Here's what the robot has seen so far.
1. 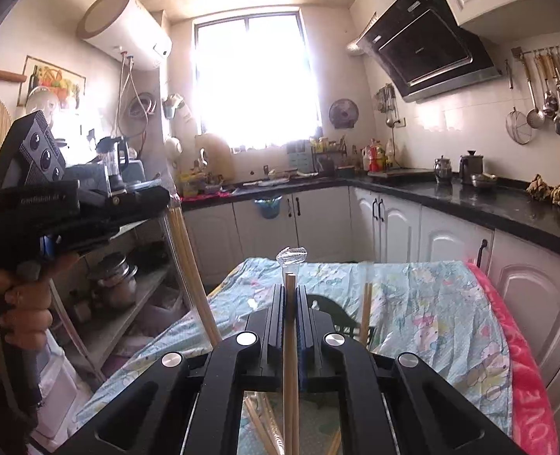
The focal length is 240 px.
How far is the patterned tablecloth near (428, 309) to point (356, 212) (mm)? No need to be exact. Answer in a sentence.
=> Between the patterned tablecloth near (428, 309) and point (356, 212), the distance is 1212 millimeters.
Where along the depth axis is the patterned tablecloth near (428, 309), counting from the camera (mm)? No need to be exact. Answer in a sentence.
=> The depth at the patterned tablecloth near (428, 309) is 436 millimeters.
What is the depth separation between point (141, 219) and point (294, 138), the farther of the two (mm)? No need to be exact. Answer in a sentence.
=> Along the optical axis, point (294, 138) is offset behind point (141, 219) by 1949 millimeters.
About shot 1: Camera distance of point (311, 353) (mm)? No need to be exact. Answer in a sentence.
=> From where the picture was taken, point (311, 353) is about 74 millimeters away.
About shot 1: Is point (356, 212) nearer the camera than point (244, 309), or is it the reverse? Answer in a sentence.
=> In the depth comparison of point (356, 212) and point (244, 309), the closer one is point (244, 309).
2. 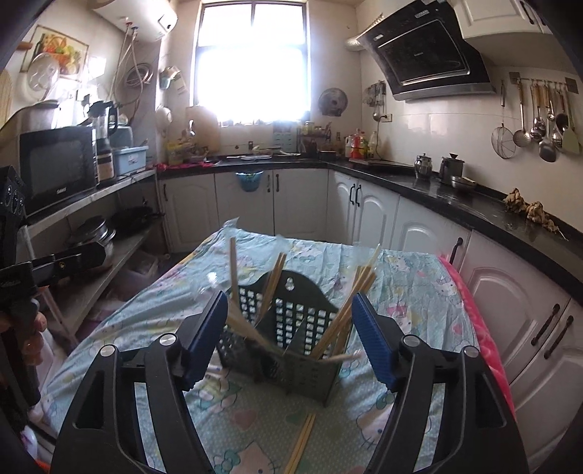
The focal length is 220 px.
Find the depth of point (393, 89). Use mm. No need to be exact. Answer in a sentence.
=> From the viewpoint of this photo, point (393, 89) is 1260 millimeters away.
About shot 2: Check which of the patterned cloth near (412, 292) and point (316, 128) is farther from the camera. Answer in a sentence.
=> Between the patterned cloth near (412, 292) and point (316, 128), the one lying at greater depth is point (316, 128).
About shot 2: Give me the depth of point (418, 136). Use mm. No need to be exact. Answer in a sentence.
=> The distance between the lens and point (418, 136) is 1274 millimeters.
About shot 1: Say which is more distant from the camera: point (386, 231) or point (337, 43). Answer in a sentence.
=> For point (386, 231) versus point (337, 43), the deeper object is point (337, 43).
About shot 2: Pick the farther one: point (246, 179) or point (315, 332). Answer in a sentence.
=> Out of point (246, 179) and point (315, 332), the one further from the camera is point (246, 179).
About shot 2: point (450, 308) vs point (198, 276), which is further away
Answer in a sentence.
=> Between point (450, 308) and point (198, 276), the object deeper in the scene is point (198, 276).
